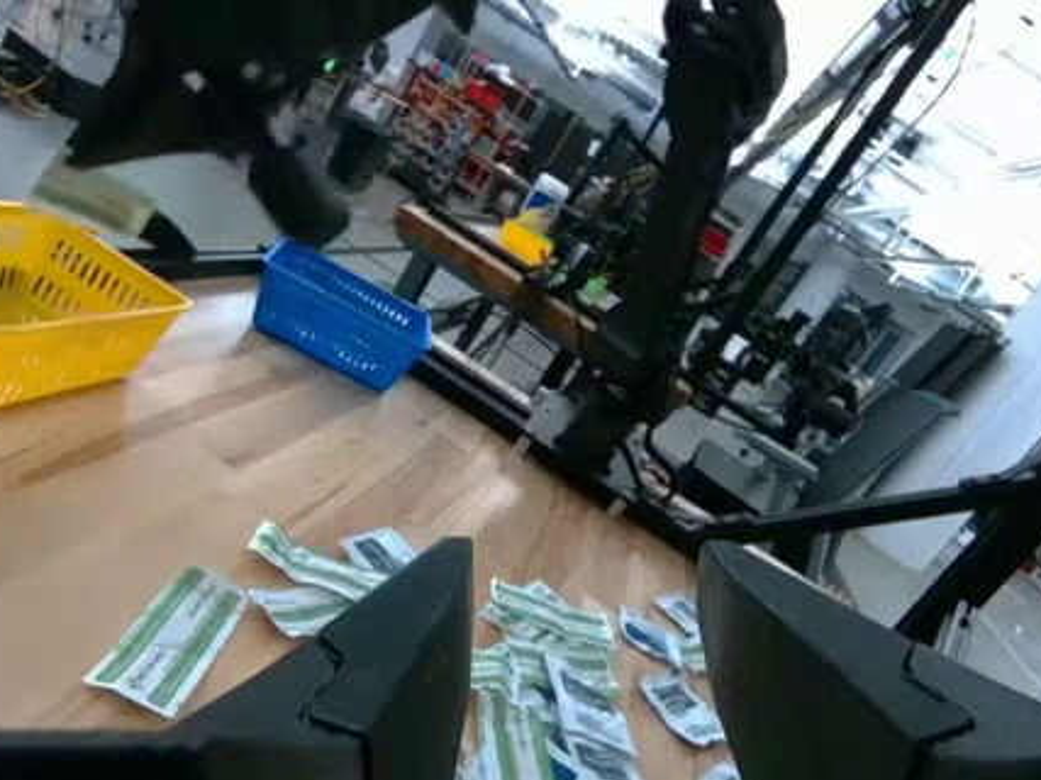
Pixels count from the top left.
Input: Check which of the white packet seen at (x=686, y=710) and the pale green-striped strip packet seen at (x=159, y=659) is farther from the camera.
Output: the white packet
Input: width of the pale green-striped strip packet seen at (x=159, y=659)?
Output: 3.5 centimeters
